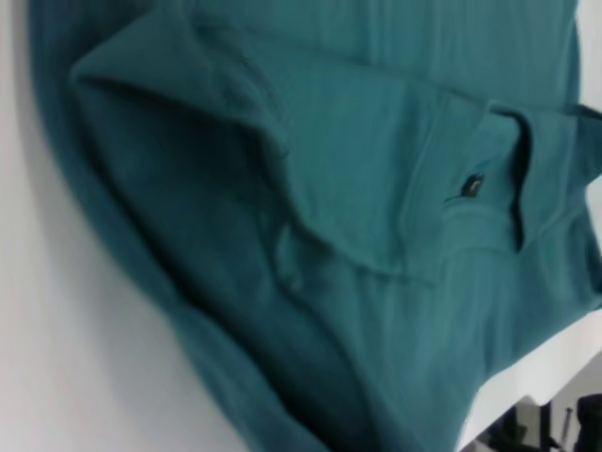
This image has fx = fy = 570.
* **pixel column 38, row 235 z distance from camera:** 16.5 cm.
* **lens-to-pixel column 57, row 252 distance:** 16.9 cm.
* **pixel column 18, row 207 to pixel column 51, row 251 straight line:** 1.6 cm.
